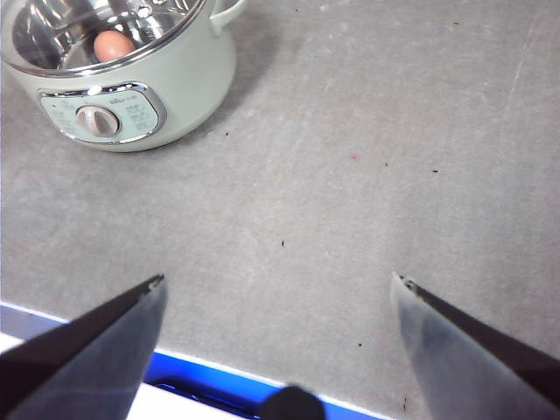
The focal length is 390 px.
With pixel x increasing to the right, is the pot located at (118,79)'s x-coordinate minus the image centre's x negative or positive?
negative
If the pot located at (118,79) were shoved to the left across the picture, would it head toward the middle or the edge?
the edge
